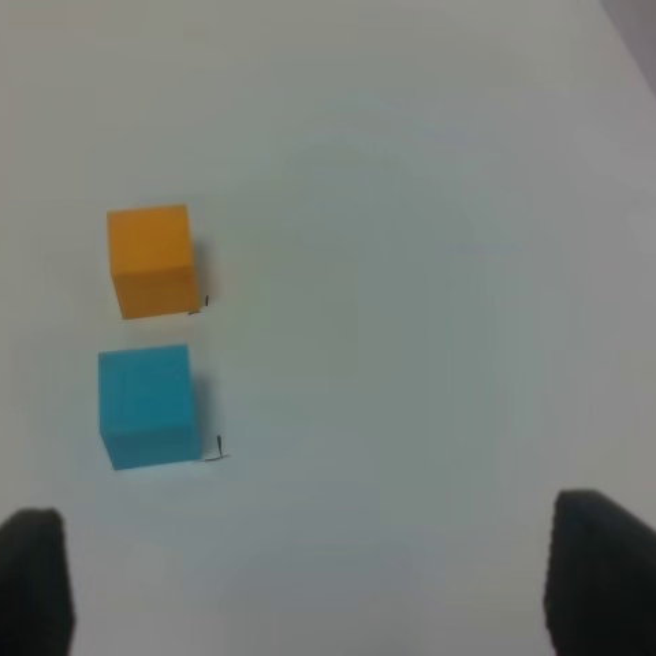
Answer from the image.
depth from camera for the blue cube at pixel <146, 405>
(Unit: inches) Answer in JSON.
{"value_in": 14.1}
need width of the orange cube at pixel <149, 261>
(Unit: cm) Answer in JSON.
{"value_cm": 4.1}
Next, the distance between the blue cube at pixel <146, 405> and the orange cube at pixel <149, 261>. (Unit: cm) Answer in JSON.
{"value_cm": 7.9}
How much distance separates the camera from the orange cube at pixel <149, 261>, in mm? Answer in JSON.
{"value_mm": 403}
